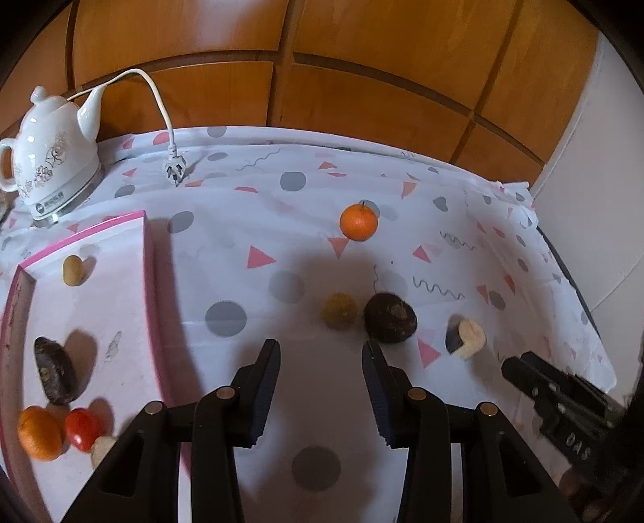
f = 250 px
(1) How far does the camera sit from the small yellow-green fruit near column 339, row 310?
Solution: 17.6 centimetres
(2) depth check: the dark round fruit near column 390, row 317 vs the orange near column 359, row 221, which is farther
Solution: the orange
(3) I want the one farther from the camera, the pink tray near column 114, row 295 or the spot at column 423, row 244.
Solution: the spot at column 423, row 244
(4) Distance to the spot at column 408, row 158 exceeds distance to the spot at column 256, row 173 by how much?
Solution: 12.9 centimetres
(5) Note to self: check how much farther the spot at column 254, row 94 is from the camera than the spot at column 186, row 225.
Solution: 8.0 centimetres
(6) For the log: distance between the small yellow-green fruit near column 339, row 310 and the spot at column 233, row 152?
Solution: 29.2 centimetres
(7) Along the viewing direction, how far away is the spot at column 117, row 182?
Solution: 24.2 centimetres
